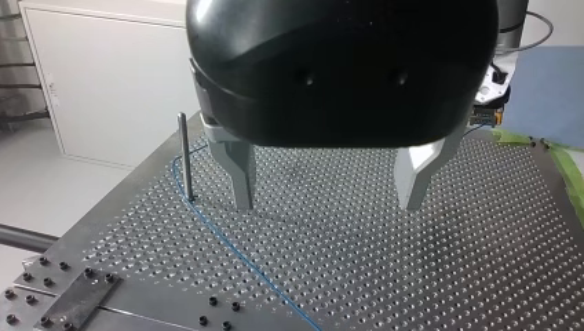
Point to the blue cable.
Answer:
[233, 248]

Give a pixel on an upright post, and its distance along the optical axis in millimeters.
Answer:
(186, 155), 661 millimeters

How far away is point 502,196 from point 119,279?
66.6 centimetres

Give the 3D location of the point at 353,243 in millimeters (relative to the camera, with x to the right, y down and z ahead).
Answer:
(87, 100, 643)

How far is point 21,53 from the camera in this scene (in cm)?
201.7

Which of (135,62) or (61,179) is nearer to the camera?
(135,62)

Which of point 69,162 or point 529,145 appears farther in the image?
point 69,162

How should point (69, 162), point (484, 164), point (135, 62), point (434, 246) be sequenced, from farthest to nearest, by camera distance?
1. point (69, 162)
2. point (135, 62)
3. point (484, 164)
4. point (434, 246)

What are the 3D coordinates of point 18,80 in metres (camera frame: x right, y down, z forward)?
(-1.386, -0.488, 2.088)

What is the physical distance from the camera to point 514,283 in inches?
23.50

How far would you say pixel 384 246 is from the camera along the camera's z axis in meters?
0.64

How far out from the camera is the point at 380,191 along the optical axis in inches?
30.33

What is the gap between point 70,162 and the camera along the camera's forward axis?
200.7 cm

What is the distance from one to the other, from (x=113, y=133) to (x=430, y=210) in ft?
5.23

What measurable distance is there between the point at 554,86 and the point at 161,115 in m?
1.42

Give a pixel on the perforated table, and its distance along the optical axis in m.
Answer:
[412, 276], 0.594 m

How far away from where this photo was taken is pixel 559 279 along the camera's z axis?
24.03 inches

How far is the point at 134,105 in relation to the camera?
5.852ft

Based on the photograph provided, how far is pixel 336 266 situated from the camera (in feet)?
1.97

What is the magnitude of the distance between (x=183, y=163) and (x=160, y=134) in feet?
4.11
